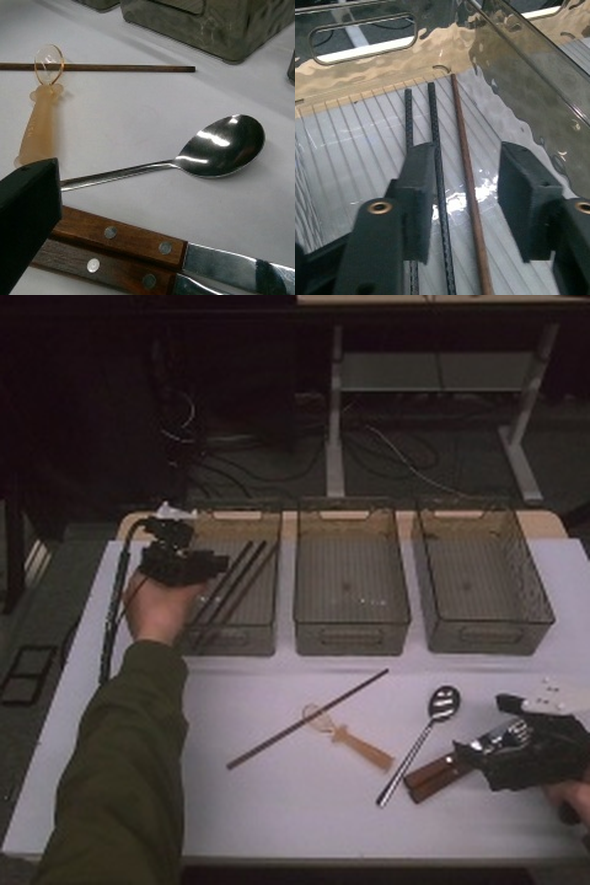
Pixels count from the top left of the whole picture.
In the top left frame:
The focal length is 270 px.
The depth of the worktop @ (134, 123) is 187 mm.
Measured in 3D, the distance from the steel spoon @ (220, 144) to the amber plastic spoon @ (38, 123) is 120 mm.
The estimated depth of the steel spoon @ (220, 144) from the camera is 144 mm.
